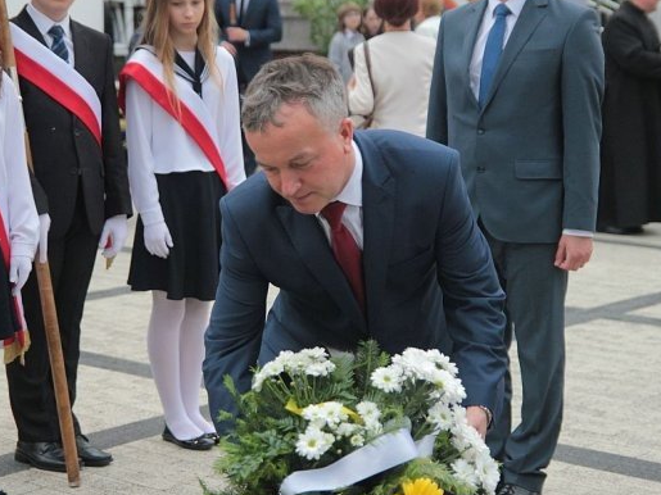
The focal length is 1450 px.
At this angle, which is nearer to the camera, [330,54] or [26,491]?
[26,491]

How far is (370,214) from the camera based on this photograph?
10.7ft

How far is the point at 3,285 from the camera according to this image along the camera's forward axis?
5.07 meters

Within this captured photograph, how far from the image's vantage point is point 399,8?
7.99 m

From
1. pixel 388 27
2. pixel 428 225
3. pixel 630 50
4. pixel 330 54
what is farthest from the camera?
pixel 330 54

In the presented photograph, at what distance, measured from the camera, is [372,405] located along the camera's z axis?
288 cm

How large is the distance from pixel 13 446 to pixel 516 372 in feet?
8.26

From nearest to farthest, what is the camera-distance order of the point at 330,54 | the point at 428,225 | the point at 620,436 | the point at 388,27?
the point at 428,225, the point at 620,436, the point at 388,27, the point at 330,54

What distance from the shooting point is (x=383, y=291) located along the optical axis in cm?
333

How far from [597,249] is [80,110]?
21.8ft

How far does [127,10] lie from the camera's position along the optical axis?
16931 mm

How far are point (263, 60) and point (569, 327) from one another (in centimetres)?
667

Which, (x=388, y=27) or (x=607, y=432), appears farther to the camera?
(x=388, y=27)

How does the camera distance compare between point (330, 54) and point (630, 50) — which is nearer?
point (630, 50)

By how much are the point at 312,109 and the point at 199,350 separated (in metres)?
3.24

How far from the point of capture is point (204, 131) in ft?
19.0

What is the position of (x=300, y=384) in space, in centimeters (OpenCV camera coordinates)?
(-6, 28, 295)

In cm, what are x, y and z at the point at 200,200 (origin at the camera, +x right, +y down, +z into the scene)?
(-52, -19, 585)

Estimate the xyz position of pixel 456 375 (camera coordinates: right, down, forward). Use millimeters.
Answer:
(289, 293, 3328)

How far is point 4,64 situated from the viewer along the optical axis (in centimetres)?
514

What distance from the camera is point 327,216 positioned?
10.8 feet

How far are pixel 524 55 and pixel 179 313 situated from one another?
76.5 inches

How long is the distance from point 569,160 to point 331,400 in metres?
2.16
